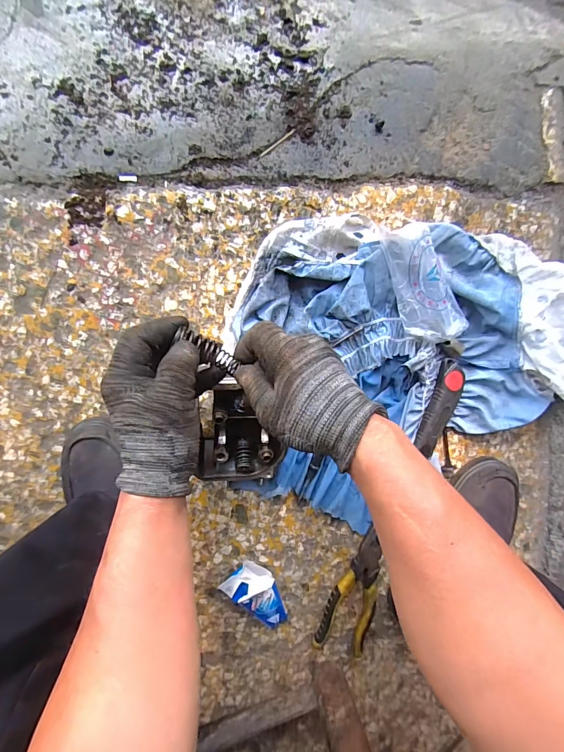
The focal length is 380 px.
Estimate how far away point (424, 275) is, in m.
0.438
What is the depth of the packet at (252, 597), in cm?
52.4
